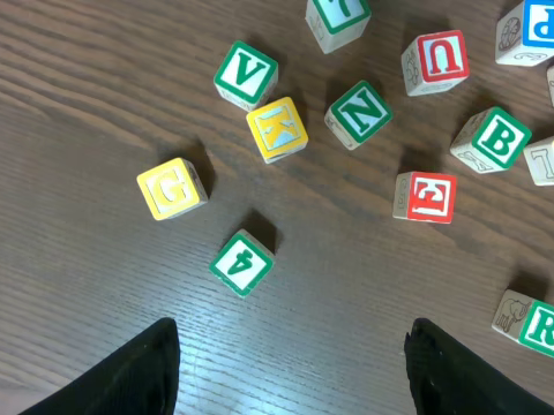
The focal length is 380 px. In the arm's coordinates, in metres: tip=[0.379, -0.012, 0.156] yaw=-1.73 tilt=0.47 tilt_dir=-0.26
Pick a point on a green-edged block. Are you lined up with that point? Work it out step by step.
Green-edged block: pixel (242, 264)
Spot straight below the gripper: (276, 265)
Gap right in the picture ≈ -0.020 m
Gap up in the picture ≈ 0.001 m
Picture right, in the arm's axes = (cos(yaw), sin(yaw)) = (cos(-1.73), sin(-1.73)) = (-0.159, -0.987)
Picture up, in the arm's axes = (-sin(yaw), cos(yaw)) = (0.987, -0.159)
Move = gap right × picture right + gap up × picture up = -0.020 × (-0.159, -0.987) + 0.001 × (0.987, -0.159) = (0.004, 0.020) m
New position = tip + move = (0.379, -0.012) + (0.004, 0.020) = (0.383, 0.008) m
Distance to move = √(0.004² + 0.020²) = 0.02040 m
Lined up (within 0.02 m)? 0.02040 ≥ 0.02, so no
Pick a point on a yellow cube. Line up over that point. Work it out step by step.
Yellow cube: pixel (276, 125)
Spot straight below the gripper: (276, 265)
Gap right in the picture ≈ -0.002 m
Gap up in the picture ≈ 0.086 m
Picture right, in the arm's axes = (cos(yaw), sin(yaw)) = (cos(-1.73), sin(-1.73)) = (-0.159, -0.987)
Picture up, in the arm's axes = (-sin(yaw), cos(yaw)) = (0.987, -0.159)
Move = gap right × picture right + gap up × picture up = -0.002 × (-0.159, -0.987) + 0.086 × (0.987, -0.159) = (0.085, -0.012) m
New position = tip + move = (0.379, -0.012) + (0.085, -0.012) = (0.464, -0.024) m
Distance to move = √(0.085² + (-0.012)²) = 0.086 m
Lined up before the move (within 0.02 m)? 0.086 ≥ 0.02, so no
